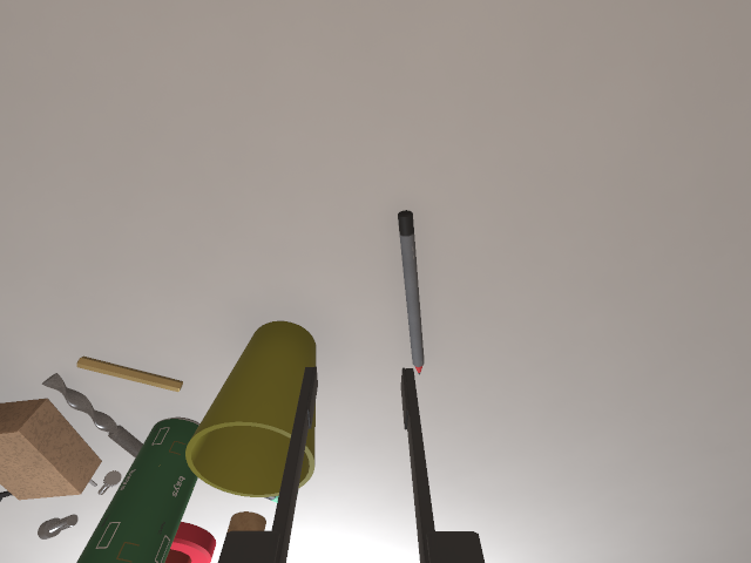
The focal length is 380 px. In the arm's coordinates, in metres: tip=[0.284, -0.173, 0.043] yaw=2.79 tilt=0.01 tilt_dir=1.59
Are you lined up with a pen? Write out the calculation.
Pen: pixel (411, 286)
Where the gripper would land: (363, 249)
Error right in the picture ≈ 0.033 m
Error up in the picture ≈ -0.023 m
Picture right, in the arm's axes = (cos(yaw), sin(yaw)) = (cos(2.79), sin(2.79)) = (-0.939, 0.344)
Picture up, in the arm's axes = (-sin(yaw), cos(yaw)) = (-0.344, -0.939)
Move = error right × picture right + error up × picture up = 0.033 × (-0.939, 0.344) + (-0.023) × (-0.344, -0.939) = (-0.023, 0.033) m
Target = tip + move = (0.284, -0.173) + (-0.023, 0.033) = (0.261, -0.140) m
Distance to move = √((-0.023)² + 0.033²) = 0.040 m
Lined up (within 0.02 m)? 0.040 ≥ 0.02, so no
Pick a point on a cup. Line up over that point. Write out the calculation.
Cup: pixel (256, 404)
Where the gripper would land: (363, 249)
Error right in the picture ≈ -0.057 m
Error up in the picture ≈ -0.053 m
Picture right, in the arm's axes = (cos(yaw), sin(yaw)) = (cos(2.79), sin(2.79)) = (-0.939, 0.344)
Picture up, in the arm's axes = (-sin(yaw), cos(yaw)) = (-0.344, -0.939)
Move = error right × picture right + error up × picture up = -0.057 × (-0.939, 0.344) + (-0.053) × (-0.344, -0.939) = (0.072, 0.030) m
Target = tip + move = (0.284, -0.173) + (0.072, 0.030) = (0.356, -0.143) m
Distance to move = √(0.072² + 0.030²) = 0.078 m
Lined up already (within 0.02 m)? 0.078 ≥ 0.02, so no
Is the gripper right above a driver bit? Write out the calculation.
Driver bit: pixel (129, 373)
Where the gripper would land: (363, 249)
Error right in the picture ≈ -0.185 m
Error up in the picture ≈ -0.112 m
Picture right, in the arm's axes = (cos(yaw), sin(yaw)) = (cos(2.79), sin(2.79)) = (-0.939, 0.344)
Picture up, in the arm's axes = (-sin(yaw), cos(yaw)) = (-0.344, -0.939)
Move = error right × picture right + error up × picture up = -0.185 × (-0.939, 0.344) + (-0.112) × (-0.344, -0.939) = (0.212, 0.042) m
Target = tip + move = (0.284, -0.173) + (0.212, 0.042) = (0.496, -0.131) m
Distance to move = √(0.212² + 0.042²) = 0.216 m
Lined up (within 0.02 m)? 0.216 ≥ 0.02, so no
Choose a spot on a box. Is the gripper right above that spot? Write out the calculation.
Box: pixel (42, 452)
Where the gripper would land: (363, 249)
Error right in the picture ≈ -0.263 m
Error up in the picture ≈ -0.177 m
Picture right, in the arm's axes = (cos(yaw), sin(yaw)) = (cos(2.79), sin(2.79)) = (-0.939, 0.344)
Picture up, in the arm's axes = (-sin(yaw), cos(yaw)) = (-0.344, -0.939)
Move = error right × picture right + error up × picture up = -0.263 × (-0.939, 0.344) + (-0.177) × (-0.344, -0.939) = (0.308, 0.076) m
Target = tip + move = (0.284, -0.173) + (0.308, 0.076) = (0.592, -0.097) m
Distance to move = √(0.308² + 0.076²) = 0.317 m
Lined up (within 0.02 m)? 0.317 ≥ 0.02, so no
